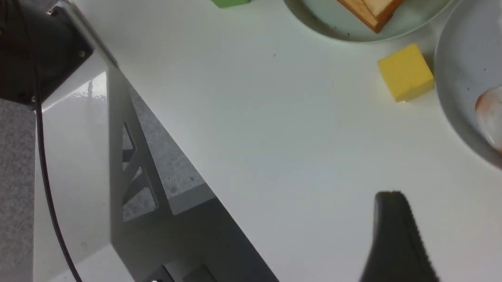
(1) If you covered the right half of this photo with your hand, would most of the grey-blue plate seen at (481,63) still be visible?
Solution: no
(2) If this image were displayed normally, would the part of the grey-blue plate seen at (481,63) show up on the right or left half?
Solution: right
